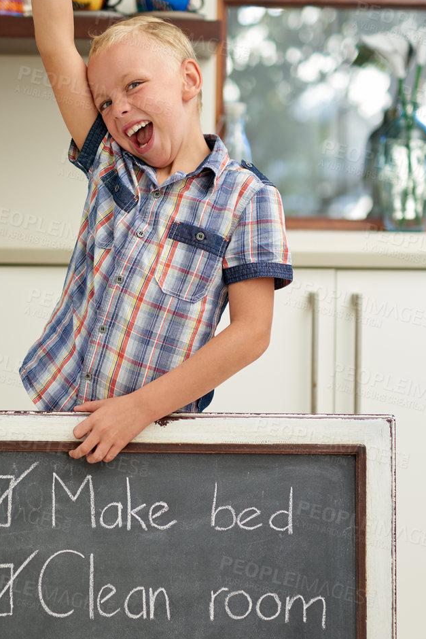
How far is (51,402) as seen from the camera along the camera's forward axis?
4.45 ft

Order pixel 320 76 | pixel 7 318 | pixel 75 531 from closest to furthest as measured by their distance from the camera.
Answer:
1. pixel 75 531
2. pixel 7 318
3. pixel 320 76

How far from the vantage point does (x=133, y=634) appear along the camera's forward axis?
1.22 m

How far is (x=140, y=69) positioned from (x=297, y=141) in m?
1.21

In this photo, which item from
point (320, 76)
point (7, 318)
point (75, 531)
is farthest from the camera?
point (320, 76)

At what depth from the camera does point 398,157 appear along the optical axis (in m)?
2.25

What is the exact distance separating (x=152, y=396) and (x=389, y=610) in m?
0.41

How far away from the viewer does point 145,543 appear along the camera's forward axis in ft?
4.04

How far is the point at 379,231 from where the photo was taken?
2291mm

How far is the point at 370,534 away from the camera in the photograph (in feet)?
4.11

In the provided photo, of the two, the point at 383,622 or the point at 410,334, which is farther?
the point at 410,334

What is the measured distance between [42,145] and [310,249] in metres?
0.77

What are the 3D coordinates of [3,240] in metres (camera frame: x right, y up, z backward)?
(-0.48, 0.18, -2.26)

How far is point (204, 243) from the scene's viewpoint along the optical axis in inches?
50.8

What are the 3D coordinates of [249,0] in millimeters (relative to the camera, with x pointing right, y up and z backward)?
(85, 756, -2381)

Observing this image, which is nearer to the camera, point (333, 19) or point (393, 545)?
point (393, 545)

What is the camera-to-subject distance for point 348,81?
2.45 metres

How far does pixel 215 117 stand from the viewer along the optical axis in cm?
234

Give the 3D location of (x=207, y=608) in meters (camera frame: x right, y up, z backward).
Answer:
(-0.01, -0.37, -1.23)

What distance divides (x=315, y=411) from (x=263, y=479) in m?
0.57

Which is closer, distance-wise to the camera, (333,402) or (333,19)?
(333,402)

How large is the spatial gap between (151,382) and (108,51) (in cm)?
43

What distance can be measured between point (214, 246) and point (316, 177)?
120 centimetres
